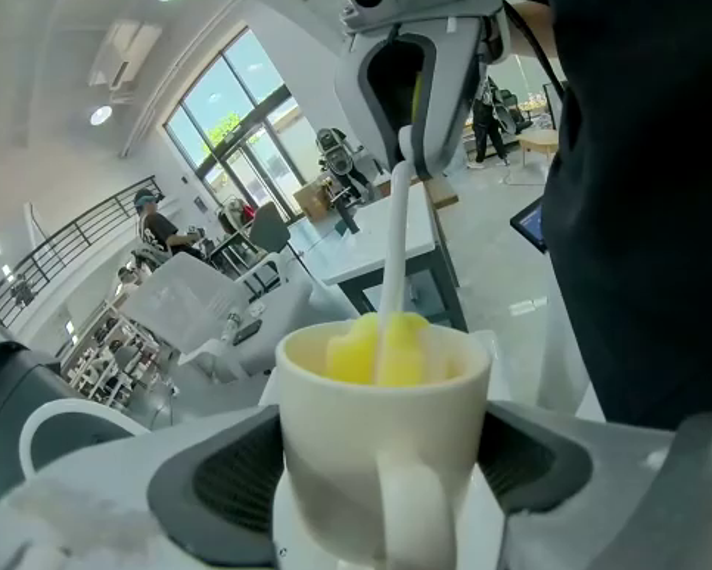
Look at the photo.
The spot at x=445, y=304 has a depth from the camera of seventy-eight centimetres.
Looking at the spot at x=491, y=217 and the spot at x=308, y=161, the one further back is the spot at x=308, y=161.
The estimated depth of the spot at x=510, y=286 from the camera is one hundred twenty-seven centimetres.
